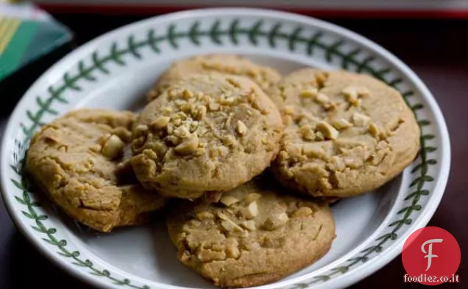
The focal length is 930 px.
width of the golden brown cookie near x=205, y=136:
7cm
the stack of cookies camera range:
42cm
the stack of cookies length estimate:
18cm
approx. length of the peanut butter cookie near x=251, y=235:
7cm
